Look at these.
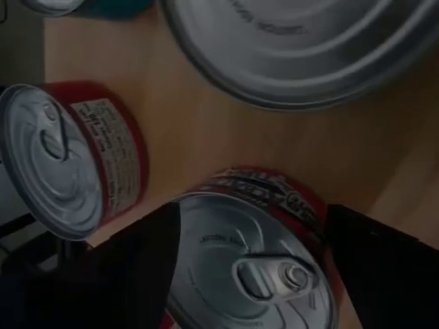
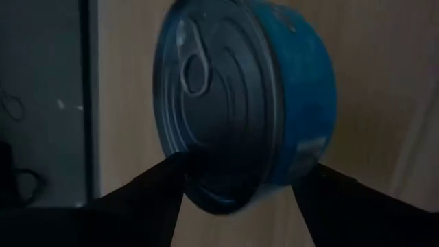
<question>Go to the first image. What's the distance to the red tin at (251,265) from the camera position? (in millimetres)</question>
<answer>108</answer>
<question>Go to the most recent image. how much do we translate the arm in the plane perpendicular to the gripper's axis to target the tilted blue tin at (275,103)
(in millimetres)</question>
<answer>right: 7 and up: 39</answer>
